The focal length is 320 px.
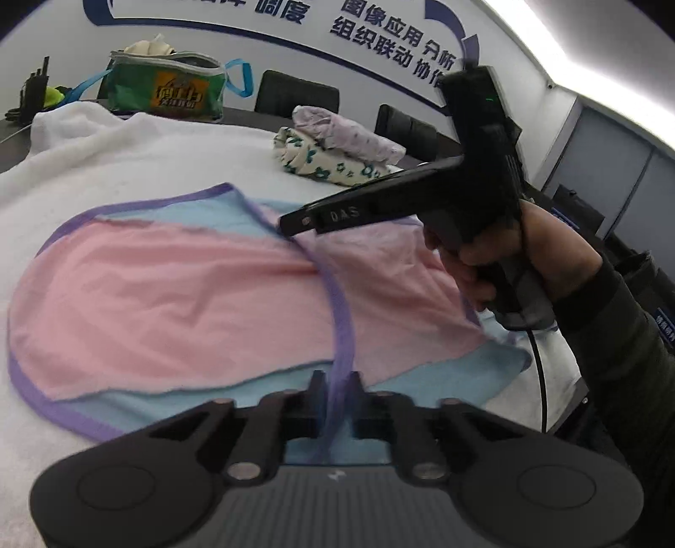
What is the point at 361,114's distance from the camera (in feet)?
8.460

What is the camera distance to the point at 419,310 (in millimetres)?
268

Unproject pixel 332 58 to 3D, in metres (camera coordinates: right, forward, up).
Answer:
(-0.047, 2.075, 2.117)

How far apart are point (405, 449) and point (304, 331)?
139mm

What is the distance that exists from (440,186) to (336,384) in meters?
0.129

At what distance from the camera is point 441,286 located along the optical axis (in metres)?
0.311

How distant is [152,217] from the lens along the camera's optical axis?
0.761 feet

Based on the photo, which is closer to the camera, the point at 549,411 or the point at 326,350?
the point at 326,350

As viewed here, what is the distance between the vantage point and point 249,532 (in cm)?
4.2

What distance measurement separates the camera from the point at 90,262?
0.167 metres

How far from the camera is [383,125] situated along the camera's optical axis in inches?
62.61

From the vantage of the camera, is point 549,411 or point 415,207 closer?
point 415,207

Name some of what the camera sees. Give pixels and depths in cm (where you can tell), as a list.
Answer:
- dark sleeve (625, 337)
- garment (177, 294): 18.0 cm
- purple band (343, 329)
- white towel (148, 159): 32.1 cm

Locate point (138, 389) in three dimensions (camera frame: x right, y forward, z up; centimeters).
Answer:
(-9.7, 12.6, -4.1)

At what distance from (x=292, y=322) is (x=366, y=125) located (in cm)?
306.0

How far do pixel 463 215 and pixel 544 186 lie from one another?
4.748 metres

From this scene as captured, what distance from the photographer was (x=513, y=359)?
10.74 inches

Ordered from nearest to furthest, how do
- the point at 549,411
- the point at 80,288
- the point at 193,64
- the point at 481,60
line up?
the point at 80,288
the point at 549,411
the point at 193,64
the point at 481,60
